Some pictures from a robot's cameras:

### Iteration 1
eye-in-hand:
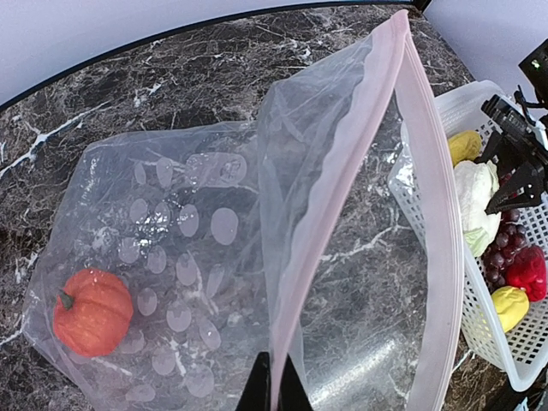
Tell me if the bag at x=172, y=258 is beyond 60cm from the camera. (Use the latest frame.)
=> no

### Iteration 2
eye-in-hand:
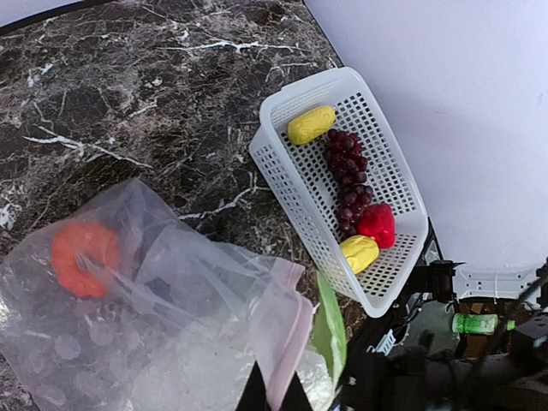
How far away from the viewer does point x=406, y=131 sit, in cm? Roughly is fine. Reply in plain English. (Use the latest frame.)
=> 67cm or so.
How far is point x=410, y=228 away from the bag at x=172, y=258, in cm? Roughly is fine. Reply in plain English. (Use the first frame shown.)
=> Close to 29cm.
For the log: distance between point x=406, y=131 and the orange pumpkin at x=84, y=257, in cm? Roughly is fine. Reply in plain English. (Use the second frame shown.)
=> ~72cm
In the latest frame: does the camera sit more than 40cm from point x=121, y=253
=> no
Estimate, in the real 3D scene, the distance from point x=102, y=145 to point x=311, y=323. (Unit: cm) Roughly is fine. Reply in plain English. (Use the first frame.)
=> It comes to 31cm.
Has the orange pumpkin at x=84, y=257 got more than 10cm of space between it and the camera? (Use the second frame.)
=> yes
